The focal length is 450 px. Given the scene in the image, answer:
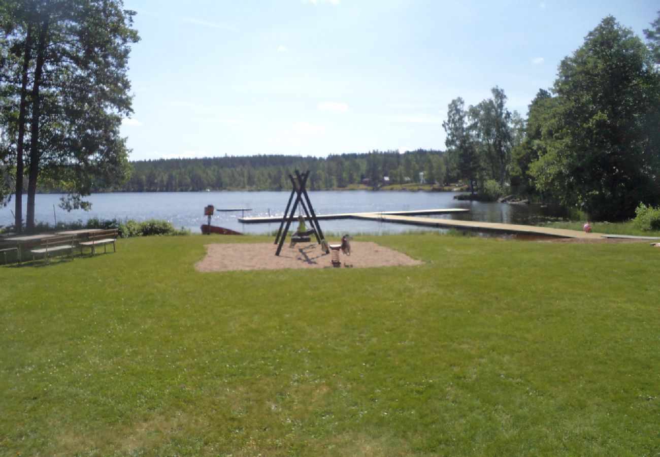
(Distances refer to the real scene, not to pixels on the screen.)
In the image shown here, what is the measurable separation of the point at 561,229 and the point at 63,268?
25153mm

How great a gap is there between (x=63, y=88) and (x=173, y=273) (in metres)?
13.6

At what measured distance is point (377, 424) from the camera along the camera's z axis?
5.02 m

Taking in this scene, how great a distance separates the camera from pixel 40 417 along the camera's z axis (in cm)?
514

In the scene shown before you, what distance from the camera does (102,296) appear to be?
949 cm

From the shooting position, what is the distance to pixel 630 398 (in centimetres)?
545

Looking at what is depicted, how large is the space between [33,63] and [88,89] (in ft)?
7.56

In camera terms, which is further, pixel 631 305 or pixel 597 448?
pixel 631 305

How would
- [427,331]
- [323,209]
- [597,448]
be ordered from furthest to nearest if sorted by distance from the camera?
[323,209] > [427,331] > [597,448]

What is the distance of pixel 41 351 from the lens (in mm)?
6750

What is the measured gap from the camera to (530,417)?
5.13m

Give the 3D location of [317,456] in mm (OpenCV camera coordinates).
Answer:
(-126, 2303, 4535)

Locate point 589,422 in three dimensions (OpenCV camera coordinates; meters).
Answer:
(2.91, 2.17, 5.02)

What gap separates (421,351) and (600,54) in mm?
34517

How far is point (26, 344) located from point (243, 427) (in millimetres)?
4328

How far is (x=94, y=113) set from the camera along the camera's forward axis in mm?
20672

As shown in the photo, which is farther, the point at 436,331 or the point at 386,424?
the point at 436,331

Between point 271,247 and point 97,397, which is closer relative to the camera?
point 97,397

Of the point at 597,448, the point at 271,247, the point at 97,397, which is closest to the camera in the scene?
the point at 597,448

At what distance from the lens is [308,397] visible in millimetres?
5527

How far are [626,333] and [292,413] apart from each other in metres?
5.62

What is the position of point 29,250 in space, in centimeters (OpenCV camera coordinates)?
(-985, 72, 1468)

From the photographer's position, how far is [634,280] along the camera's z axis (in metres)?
10.3
